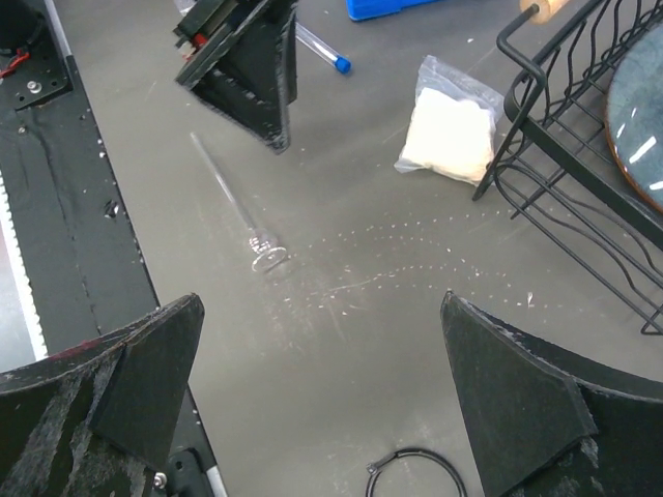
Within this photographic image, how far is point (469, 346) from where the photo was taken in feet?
0.40

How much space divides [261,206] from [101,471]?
0.33 meters

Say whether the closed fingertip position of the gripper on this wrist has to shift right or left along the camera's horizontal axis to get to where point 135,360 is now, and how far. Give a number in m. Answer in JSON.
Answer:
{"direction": "left", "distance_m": 0.044}

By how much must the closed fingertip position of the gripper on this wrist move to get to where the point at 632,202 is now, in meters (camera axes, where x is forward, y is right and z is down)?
(0.067, 0.166, -0.047)

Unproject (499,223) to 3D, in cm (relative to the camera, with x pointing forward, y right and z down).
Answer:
(37.5, 15.6, -2.7)

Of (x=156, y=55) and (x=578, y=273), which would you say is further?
(x=156, y=55)

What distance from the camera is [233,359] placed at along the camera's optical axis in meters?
0.37

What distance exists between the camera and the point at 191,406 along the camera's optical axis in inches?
14.31

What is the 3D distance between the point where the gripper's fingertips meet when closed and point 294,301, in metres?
0.23

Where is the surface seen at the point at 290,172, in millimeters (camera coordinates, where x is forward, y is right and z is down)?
(409, -41, -80)

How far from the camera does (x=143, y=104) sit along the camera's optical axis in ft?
1.46

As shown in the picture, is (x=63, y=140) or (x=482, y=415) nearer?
(x=482, y=415)

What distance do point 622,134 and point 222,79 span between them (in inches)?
12.90

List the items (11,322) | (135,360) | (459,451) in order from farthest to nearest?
(11,322) → (459,451) → (135,360)

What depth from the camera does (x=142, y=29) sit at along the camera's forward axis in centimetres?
47.1

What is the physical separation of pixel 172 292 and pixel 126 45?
0.992 feet

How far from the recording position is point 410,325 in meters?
0.36

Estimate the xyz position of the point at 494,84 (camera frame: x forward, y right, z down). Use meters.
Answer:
(0.408, 0.165, -0.170)

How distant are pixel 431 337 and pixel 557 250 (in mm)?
139

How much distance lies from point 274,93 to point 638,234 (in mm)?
335

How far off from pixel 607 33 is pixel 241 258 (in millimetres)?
433

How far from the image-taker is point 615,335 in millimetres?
342

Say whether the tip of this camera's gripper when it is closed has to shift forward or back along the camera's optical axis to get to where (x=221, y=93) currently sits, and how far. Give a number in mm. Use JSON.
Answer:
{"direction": "forward", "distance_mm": 108}

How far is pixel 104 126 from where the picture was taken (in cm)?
44.4

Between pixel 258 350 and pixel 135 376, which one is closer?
pixel 135 376

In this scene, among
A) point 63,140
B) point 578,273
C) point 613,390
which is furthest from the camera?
point 63,140

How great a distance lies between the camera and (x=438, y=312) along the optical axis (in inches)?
14.26
